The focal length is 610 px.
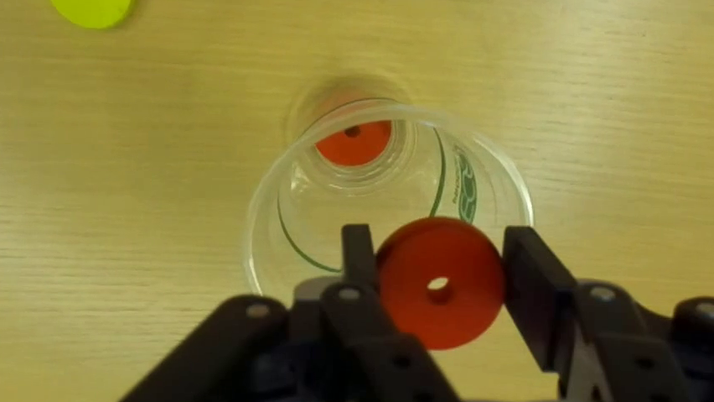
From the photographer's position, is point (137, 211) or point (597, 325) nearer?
point (597, 325)

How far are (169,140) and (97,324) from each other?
0.117m

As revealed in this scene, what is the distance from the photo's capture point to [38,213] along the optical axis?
0.298 m

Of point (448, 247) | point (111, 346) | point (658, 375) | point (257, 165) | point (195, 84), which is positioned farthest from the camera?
point (111, 346)

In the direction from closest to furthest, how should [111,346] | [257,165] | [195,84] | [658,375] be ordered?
[658,375], [195,84], [257,165], [111,346]

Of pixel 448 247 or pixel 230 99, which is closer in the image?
pixel 448 247

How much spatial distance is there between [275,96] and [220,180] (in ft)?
0.169

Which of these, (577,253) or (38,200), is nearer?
(38,200)

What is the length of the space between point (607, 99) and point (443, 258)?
18.5 centimetres

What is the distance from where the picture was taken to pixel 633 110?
31.0cm

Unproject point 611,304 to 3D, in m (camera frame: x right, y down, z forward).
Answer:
(0.051, 0.021, 0.126)

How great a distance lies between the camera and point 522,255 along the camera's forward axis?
15.6cm

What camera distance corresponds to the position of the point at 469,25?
281 millimetres

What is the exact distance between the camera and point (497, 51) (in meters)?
0.288

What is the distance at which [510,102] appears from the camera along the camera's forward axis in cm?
30.1

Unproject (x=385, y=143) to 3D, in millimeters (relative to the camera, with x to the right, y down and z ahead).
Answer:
(14, -28, 294)

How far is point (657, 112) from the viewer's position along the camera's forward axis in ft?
1.022

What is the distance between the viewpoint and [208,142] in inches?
11.49

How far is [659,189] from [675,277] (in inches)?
2.34

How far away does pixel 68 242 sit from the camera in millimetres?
308

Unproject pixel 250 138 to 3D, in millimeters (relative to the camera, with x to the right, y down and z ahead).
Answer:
(-52, -30, 294)

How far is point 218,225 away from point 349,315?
20.5 centimetres

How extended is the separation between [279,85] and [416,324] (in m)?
0.154
